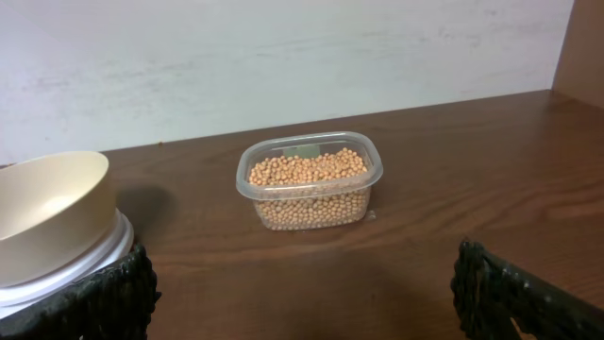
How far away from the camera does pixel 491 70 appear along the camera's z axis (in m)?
0.603

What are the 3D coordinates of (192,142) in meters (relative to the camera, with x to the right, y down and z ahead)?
(-0.214, -0.053, 0.612)

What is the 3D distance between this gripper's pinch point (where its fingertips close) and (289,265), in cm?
22.9

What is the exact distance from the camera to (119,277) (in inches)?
3.10

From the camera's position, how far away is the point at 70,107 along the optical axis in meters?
0.554

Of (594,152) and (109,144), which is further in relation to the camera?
(109,144)

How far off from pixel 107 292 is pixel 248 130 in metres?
0.557

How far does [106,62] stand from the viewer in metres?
0.522

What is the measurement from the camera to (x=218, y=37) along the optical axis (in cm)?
52.0

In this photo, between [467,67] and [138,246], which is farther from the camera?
[467,67]

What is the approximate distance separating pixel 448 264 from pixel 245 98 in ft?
1.444

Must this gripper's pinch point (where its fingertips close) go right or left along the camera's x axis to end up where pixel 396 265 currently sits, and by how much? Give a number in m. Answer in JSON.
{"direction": "right", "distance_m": 0.095}

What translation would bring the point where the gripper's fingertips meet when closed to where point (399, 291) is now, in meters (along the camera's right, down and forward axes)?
(0.090, 0.075, 0.178)

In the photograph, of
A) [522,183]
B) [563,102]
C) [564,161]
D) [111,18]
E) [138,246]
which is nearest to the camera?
[138,246]

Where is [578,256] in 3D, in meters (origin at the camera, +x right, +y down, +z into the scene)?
(0.260, 0.082, 0.282)

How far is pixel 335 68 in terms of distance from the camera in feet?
1.866

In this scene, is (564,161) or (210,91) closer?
(564,161)

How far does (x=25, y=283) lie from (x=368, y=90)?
0.563 meters

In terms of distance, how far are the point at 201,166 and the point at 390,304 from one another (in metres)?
0.373

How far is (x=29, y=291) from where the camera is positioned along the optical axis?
27.4 centimetres

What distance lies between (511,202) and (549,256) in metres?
0.083

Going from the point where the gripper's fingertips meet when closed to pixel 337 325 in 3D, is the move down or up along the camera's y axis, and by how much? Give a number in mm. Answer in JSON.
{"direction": "down", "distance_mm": 95}

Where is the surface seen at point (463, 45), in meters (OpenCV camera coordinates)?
(0.311, -0.231, 0.573)

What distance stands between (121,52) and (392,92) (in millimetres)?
497

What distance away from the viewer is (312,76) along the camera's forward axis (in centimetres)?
57.2

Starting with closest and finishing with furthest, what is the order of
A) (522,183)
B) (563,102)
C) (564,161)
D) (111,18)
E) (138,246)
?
1. (138,246)
2. (522,183)
3. (564,161)
4. (111,18)
5. (563,102)

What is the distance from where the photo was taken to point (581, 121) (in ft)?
1.665
